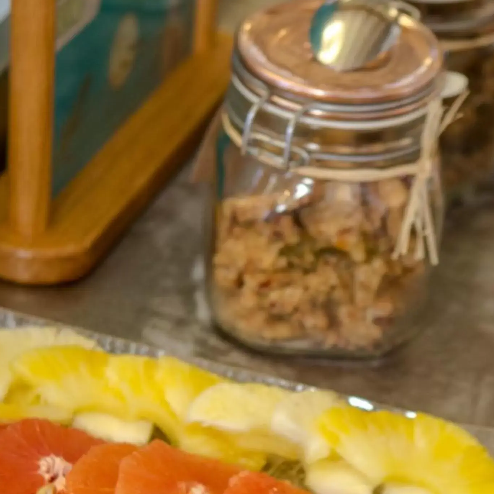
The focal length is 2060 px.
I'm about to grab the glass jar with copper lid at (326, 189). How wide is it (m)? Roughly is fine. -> 0.10 metres
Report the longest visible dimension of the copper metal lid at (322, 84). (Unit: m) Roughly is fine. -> 0.09 metres
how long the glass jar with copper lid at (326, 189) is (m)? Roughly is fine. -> 0.16 metres
